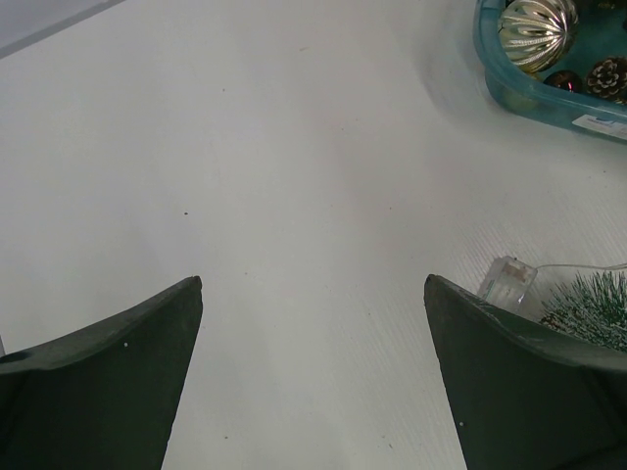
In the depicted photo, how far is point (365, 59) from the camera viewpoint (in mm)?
449

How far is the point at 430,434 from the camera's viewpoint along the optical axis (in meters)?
0.37

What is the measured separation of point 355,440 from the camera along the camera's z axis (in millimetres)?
373

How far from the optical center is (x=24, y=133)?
47.2 cm

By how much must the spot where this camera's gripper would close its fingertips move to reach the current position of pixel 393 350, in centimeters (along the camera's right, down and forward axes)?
(7.9, 9.5, 23.6)

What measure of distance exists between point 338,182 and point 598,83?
28.8 cm

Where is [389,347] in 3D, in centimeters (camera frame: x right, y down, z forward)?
(7.3, 11.0, 38.6)

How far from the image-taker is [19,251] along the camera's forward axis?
442 millimetres

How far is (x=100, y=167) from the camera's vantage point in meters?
0.45

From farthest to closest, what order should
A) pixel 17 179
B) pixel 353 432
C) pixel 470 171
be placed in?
pixel 17 179
pixel 470 171
pixel 353 432

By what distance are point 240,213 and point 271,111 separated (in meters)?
0.13

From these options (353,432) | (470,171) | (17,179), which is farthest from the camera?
(17,179)

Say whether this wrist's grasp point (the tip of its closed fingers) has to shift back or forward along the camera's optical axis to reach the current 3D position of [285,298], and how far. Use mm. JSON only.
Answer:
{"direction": "forward", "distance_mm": 255}

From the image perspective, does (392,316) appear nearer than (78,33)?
Yes

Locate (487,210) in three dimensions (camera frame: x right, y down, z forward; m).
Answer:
(0.180, -0.030, 0.403)

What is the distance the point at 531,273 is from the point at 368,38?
12.69 inches

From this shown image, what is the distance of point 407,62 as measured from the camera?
0.44m

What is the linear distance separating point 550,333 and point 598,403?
0.106 ft

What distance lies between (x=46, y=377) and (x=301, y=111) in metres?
0.42

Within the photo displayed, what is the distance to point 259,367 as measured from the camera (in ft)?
1.29

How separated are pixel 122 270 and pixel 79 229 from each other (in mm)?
76

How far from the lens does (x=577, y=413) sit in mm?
63

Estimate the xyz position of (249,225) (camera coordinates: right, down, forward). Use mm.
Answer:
(-74, -14, 423)

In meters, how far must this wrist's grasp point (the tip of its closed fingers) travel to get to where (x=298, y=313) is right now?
0.26

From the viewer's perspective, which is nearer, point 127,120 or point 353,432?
point 353,432

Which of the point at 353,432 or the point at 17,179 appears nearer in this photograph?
the point at 353,432

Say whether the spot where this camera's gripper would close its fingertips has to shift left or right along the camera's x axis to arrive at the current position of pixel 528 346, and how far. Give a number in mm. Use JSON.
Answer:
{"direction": "right", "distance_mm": 46}
